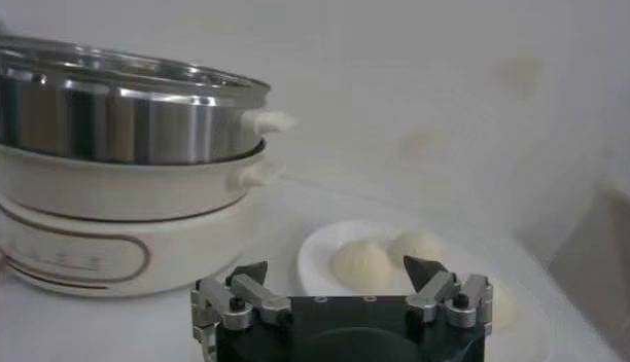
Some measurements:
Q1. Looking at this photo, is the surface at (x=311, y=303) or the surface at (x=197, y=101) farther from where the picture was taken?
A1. surface at (x=197, y=101)

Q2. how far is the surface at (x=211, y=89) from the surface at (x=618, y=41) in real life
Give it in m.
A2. 0.724

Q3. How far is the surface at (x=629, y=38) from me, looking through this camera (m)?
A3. 0.593

